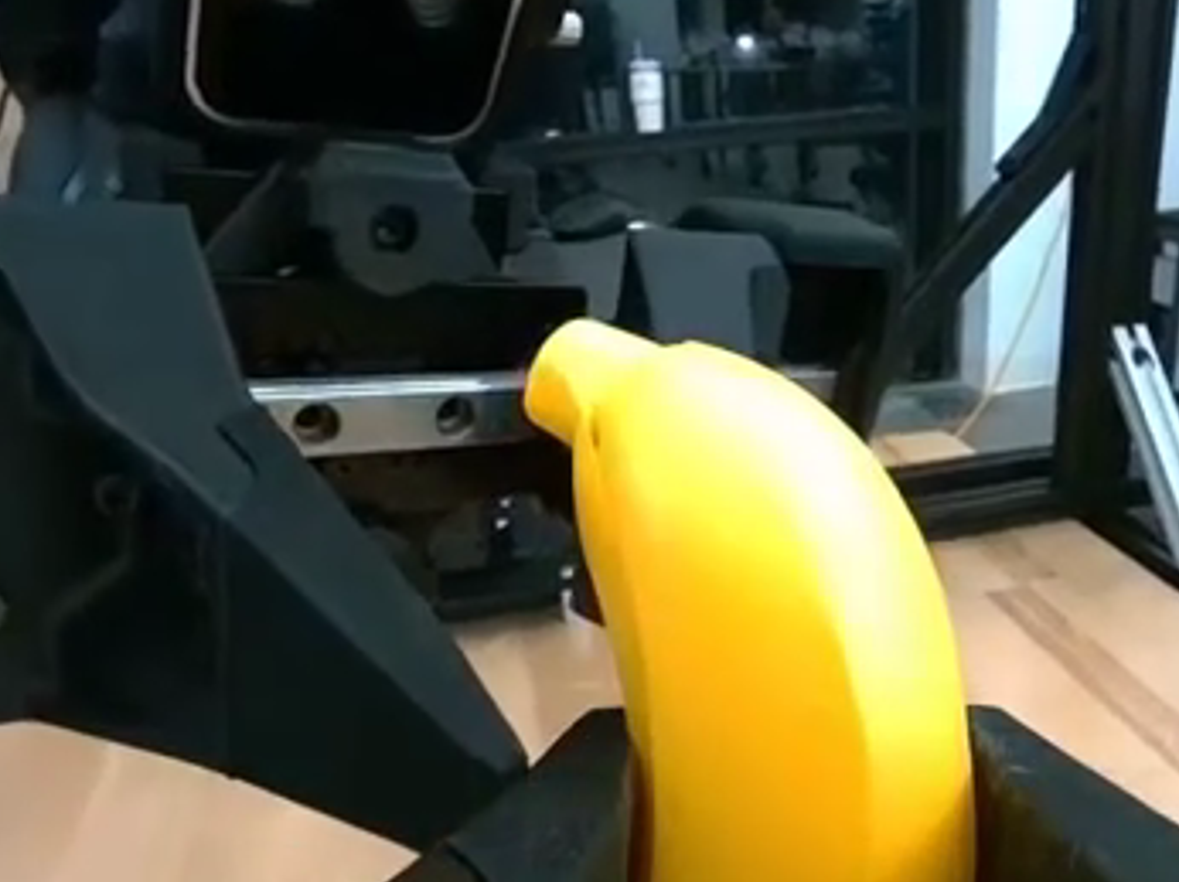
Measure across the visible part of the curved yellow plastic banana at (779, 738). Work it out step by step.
Physical span: about 2.6 cm
Edges: (637, 753), (962, 719)
Apparent span = sqrt((962 - 637)^2 + (753 - 719)^2) = 327 px
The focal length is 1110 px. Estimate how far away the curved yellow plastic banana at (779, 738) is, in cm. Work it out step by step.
Depth = focal length * physical span / apparent span = 1110 * 2.6 / 327 = 8.8 cm
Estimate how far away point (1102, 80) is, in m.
0.547
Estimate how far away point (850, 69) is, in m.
3.407
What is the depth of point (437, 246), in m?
0.154
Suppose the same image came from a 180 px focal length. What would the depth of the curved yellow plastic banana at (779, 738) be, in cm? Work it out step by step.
Depth = focal length * physical span / apparent span = 180 * 2.6 / 327 = 1.4 cm
